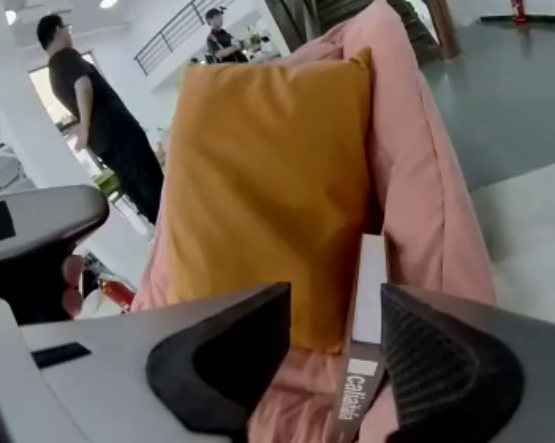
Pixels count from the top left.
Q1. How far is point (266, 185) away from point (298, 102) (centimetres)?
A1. ~12.4 cm.

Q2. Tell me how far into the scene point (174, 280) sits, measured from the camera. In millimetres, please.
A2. ~431 mm.

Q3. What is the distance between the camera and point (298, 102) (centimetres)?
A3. ~29.6 cm.

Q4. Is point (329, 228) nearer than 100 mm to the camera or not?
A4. No.

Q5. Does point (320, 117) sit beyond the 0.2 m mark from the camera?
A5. Yes.

